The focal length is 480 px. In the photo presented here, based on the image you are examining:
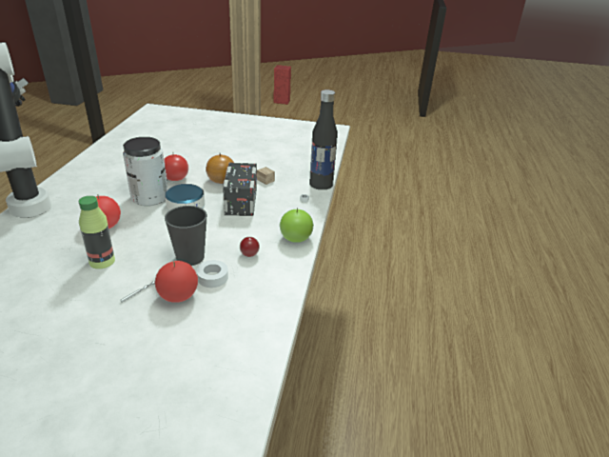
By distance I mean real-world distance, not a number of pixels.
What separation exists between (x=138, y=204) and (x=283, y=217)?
34.3cm

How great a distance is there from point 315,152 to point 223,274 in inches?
16.00

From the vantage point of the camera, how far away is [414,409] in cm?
139.5

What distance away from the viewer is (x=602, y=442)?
4.384 ft

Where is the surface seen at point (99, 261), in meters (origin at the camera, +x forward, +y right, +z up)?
(0.875, -0.373, -0.060)

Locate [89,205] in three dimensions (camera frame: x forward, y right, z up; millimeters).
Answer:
(820, -366, 40)

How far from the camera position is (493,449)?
1302 mm

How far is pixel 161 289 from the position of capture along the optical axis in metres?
0.787

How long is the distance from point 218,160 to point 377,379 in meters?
0.832

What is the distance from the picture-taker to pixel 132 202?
1.082 m

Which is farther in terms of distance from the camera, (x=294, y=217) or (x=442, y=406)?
(x=442, y=406)

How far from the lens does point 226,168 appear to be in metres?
1.132

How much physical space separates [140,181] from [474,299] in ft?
4.299

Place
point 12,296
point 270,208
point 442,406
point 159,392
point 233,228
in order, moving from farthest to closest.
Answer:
point 442,406
point 270,208
point 233,228
point 12,296
point 159,392

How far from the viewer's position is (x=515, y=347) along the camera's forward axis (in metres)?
1.613

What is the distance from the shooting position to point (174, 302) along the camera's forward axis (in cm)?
80.3

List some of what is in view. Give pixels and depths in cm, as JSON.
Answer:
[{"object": "can", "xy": [185, 196], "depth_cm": 104.5}, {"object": "ball", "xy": [249, 247], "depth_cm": 91.0}, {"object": "jar", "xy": [145, 170], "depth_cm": 101.8}]

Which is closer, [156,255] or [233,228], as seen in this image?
[156,255]
